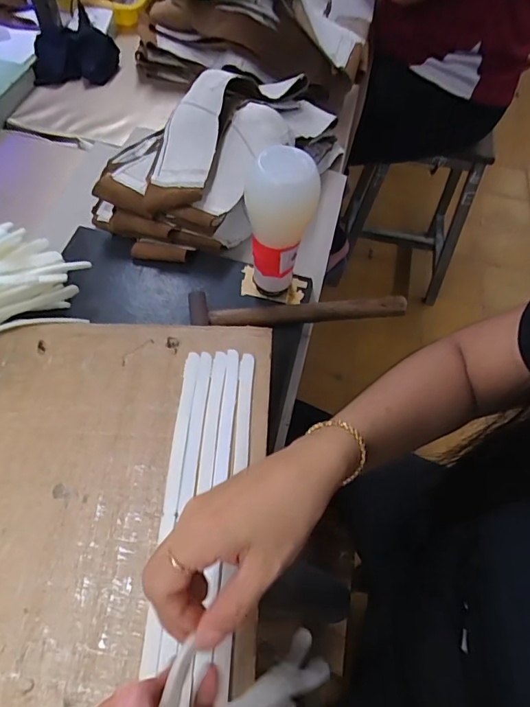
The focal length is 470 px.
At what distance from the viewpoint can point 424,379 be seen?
371mm

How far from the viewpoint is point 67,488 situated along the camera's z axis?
398mm

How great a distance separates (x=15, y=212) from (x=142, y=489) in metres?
0.501

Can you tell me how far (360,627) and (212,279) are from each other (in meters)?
0.466

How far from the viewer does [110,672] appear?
32.7 cm

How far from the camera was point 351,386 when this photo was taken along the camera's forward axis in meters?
1.361

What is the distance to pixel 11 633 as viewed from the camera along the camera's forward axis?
34.1 cm

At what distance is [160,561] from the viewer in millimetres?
262

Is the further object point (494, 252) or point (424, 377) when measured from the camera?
point (494, 252)

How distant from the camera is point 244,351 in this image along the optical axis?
46.1 centimetres

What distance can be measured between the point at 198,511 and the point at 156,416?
0.174 meters

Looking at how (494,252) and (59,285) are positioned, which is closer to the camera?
(59,285)

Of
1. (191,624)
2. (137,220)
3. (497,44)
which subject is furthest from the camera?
(497,44)

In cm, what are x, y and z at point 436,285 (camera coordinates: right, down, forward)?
(54.3, -21.4, 148.7)

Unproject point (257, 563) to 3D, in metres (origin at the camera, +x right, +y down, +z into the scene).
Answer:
(-0.004, 0.116, 0.261)

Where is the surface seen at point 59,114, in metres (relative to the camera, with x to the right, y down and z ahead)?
(-0.329, -0.382, 0.752)

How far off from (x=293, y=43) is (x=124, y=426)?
69.1cm

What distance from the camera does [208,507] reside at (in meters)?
0.272

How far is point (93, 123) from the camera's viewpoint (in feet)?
2.442

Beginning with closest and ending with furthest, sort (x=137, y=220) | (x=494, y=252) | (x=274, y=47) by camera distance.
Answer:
(x=137, y=220) < (x=274, y=47) < (x=494, y=252)

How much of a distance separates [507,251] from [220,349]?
1846 millimetres

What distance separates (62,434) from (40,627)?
153mm

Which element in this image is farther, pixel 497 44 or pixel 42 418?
pixel 497 44
